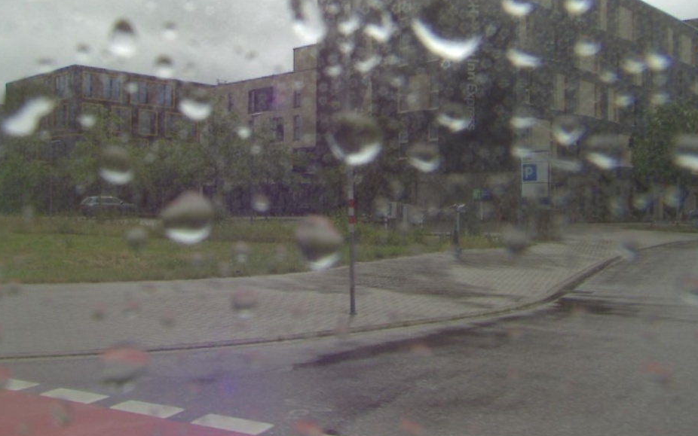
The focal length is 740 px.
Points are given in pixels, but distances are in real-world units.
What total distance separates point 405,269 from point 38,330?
9.22 meters

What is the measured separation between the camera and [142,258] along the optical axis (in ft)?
55.6

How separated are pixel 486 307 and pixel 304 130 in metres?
59.3

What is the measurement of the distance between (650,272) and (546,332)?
9.13 m

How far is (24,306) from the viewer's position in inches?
354

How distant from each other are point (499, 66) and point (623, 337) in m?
38.6

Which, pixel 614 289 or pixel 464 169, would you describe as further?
pixel 464 169

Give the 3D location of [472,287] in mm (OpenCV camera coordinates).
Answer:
(2087, 1145, 13309)

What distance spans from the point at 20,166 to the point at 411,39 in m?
26.1

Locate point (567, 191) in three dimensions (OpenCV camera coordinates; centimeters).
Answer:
(1381, -169, 4988)

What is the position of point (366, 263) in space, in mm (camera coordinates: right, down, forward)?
(361, 965, 16833)

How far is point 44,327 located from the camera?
7.78 metres

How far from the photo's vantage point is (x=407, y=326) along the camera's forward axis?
880cm

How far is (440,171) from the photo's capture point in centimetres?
4786

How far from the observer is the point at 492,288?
13.2 m

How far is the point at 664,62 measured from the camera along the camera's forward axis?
62.6 meters

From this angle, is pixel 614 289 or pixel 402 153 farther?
pixel 402 153

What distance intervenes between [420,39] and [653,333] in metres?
42.0

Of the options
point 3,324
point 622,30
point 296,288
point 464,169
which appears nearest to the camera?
point 3,324

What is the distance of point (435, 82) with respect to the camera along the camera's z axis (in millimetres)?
50774

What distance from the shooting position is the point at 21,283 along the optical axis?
11165 millimetres

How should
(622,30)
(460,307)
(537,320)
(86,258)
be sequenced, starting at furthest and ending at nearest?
(622,30)
(86,258)
(460,307)
(537,320)

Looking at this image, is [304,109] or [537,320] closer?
[537,320]
